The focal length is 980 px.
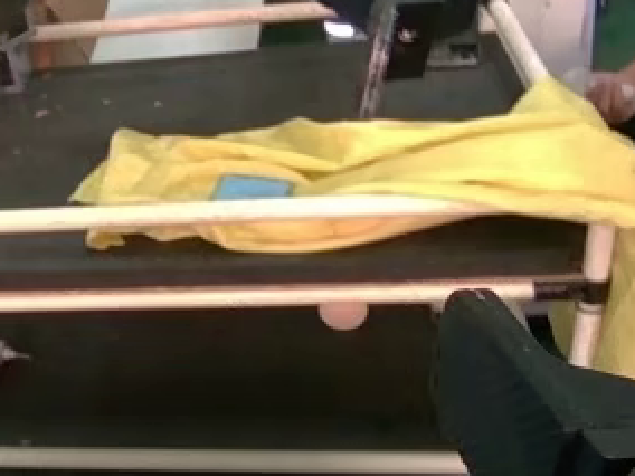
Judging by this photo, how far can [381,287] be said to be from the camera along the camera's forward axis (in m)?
1.16

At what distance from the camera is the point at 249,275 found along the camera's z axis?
114.5 centimetres

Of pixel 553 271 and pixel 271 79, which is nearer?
pixel 553 271

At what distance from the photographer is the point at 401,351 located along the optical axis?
166.2cm

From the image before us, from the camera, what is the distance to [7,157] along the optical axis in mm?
1358

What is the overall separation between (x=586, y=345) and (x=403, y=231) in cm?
24.8

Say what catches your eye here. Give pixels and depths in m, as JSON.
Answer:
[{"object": "cart", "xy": [193, 240], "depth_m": 1.178}]

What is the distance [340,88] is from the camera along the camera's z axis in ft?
5.59

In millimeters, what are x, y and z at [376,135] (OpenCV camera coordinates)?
(67, -129, 1290)

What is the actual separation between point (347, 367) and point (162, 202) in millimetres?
583

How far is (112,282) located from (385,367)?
2.043ft

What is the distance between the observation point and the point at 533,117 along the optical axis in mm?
1286

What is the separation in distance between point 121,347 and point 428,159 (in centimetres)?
61.8

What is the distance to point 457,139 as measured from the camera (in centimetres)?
126.5

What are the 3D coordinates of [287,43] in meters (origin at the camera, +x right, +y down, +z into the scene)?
(-0.063, -0.366, 1.889)

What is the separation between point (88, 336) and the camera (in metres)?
1.58

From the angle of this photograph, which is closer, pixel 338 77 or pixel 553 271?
pixel 553 271
